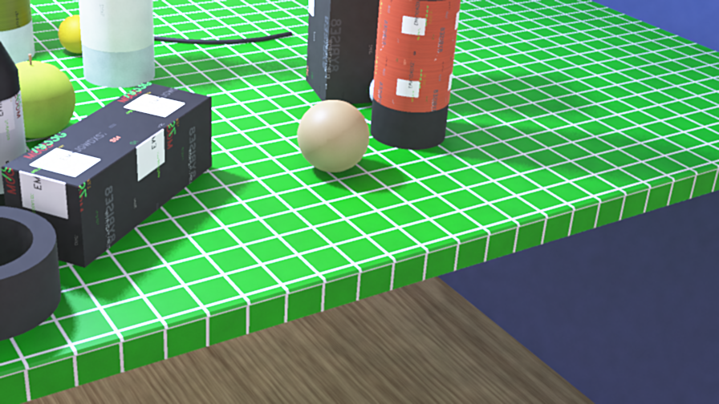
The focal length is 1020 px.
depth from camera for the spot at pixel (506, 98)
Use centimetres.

Approx. 113.6cm

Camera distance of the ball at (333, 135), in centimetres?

Approx. 90.6cm

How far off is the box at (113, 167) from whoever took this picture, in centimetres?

Approx. 78.3cm

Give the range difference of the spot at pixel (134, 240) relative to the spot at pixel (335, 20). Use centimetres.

Approx. -22.2cm

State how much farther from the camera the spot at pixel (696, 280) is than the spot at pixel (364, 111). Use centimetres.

Approx. 35.7cm

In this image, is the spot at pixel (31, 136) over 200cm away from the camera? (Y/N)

N

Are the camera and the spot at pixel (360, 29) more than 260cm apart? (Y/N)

N

